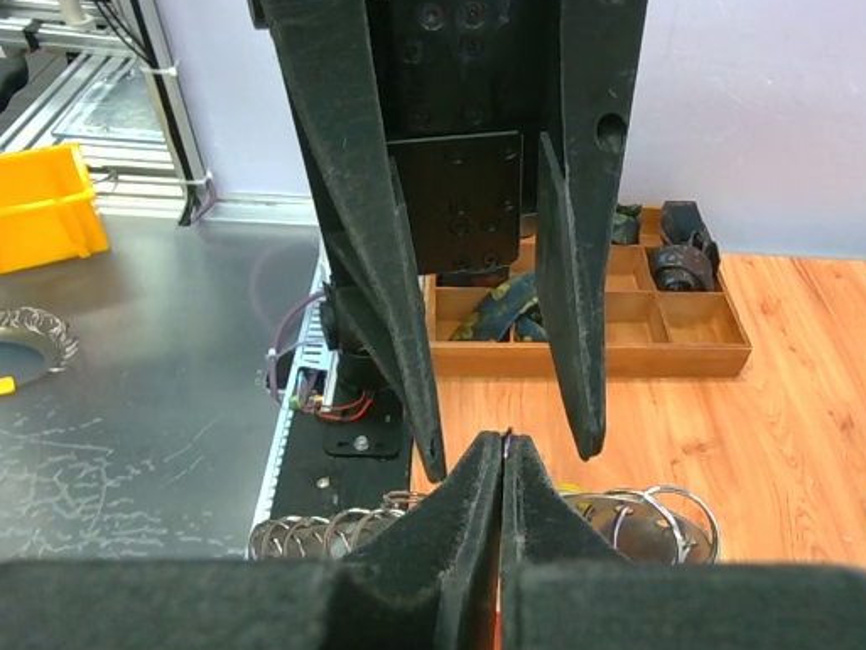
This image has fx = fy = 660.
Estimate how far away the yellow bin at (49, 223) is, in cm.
77.9
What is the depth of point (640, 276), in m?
0.803
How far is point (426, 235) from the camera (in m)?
0.199
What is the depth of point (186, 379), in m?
0.658
